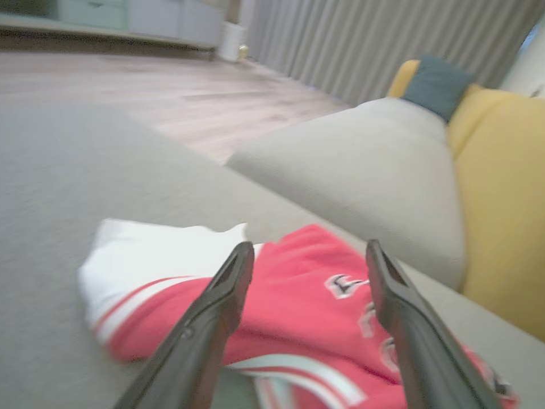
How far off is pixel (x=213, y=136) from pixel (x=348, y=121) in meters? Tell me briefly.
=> ~0.76 meters
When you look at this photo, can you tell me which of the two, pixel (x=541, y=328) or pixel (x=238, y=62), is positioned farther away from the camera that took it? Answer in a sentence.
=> Pixel (x=238, y=62) is the farther one.
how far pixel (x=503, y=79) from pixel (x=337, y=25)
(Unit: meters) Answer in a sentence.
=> The distance is about 1.89 meters.
